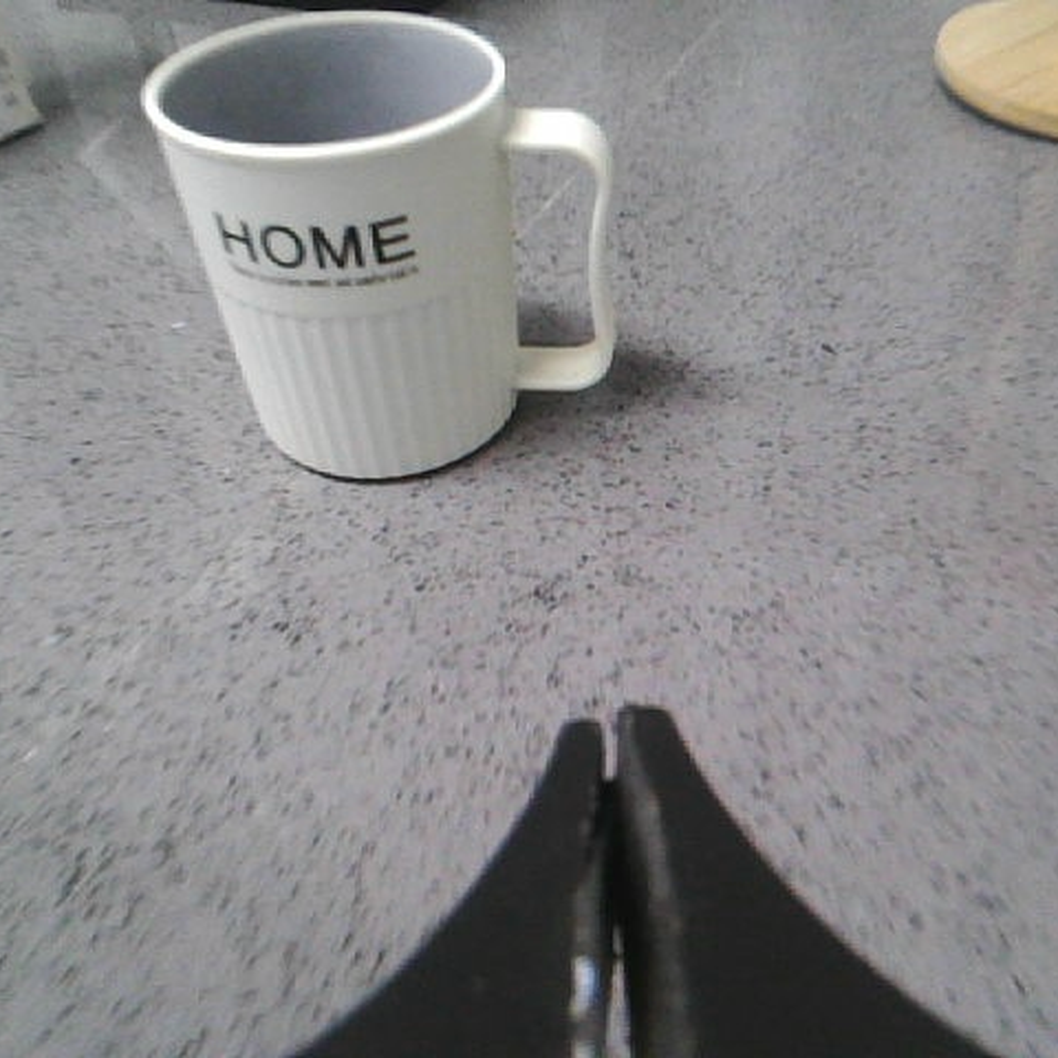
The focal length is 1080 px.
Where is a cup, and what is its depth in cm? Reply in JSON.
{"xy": [327, 214], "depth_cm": 22.4}
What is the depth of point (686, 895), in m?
0.078
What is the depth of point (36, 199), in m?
0.423
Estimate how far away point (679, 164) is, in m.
0.427
